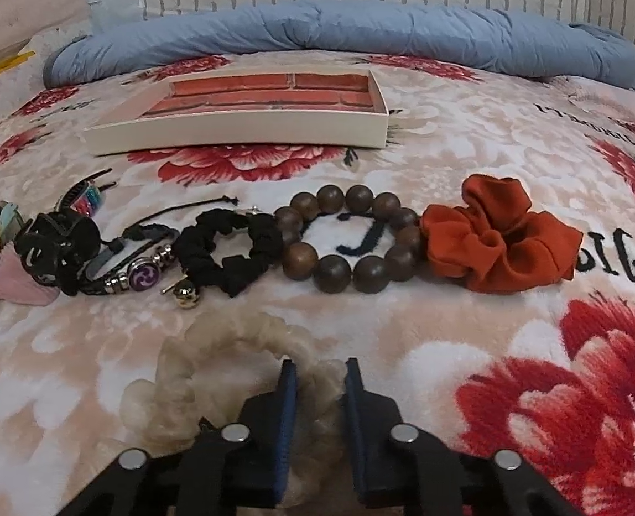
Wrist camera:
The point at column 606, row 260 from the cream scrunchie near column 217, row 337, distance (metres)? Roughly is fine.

0.26 metres.

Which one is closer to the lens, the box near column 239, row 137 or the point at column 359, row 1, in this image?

The box near column 239, row 137.

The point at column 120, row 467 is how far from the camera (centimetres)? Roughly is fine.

6 centimetres.

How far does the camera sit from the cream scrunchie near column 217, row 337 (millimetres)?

117 millimetres.

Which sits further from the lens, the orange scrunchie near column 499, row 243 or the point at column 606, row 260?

The point at column 606, row 260.

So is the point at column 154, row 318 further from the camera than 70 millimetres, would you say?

Yes.

